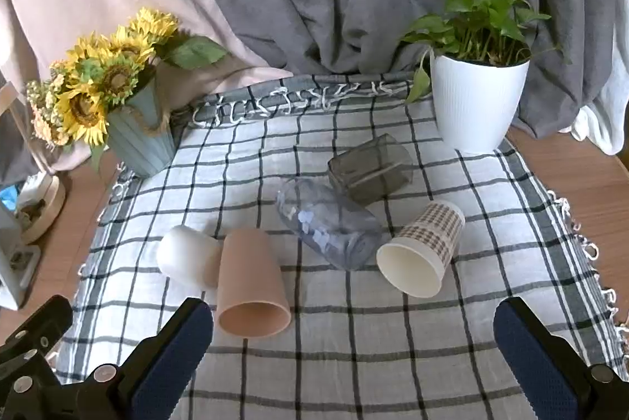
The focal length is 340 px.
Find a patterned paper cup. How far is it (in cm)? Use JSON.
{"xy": [416, 257], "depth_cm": 30.9}
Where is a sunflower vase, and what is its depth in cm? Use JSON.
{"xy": [139, 134], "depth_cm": 46.6}
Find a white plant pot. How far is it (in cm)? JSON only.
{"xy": [475, 99], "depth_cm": 40.4}
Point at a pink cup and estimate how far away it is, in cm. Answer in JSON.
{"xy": [250, 282], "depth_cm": 30.4}
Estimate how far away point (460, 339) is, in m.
0.31
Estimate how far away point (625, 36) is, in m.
0.34
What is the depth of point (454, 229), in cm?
34.4
